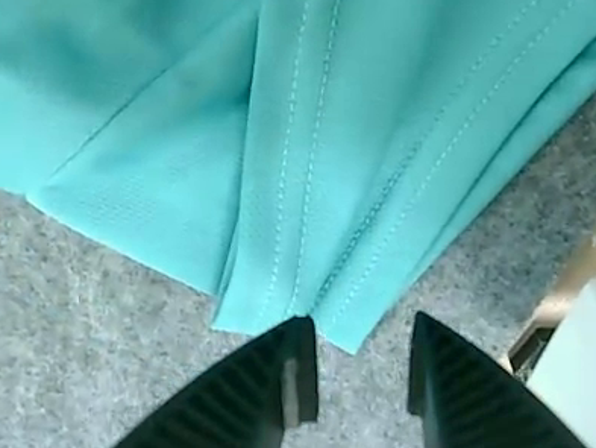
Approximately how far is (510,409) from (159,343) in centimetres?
11.5

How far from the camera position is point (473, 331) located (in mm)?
179

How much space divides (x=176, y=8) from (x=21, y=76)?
1.40 inches

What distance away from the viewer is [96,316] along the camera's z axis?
7.45 inches

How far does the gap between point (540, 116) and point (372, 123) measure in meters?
0.038

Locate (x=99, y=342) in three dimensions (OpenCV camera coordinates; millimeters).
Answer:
(-54, 32, 193)

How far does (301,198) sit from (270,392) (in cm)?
6.2

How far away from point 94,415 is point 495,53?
148 mm

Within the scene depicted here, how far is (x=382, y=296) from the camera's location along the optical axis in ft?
0.556

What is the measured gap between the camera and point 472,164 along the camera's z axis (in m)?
0.156

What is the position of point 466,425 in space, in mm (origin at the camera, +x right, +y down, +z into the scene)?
(24, 29, 99)

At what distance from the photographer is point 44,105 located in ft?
0.505

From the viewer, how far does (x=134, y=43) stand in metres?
0.153

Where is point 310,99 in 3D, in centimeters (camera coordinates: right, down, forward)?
(0.3, -2.8, 15.5)

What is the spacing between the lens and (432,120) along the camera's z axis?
15.6 centimetres

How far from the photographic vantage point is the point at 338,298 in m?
0.171

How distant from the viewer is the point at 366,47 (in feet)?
0.492

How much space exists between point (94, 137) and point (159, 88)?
0.060ft
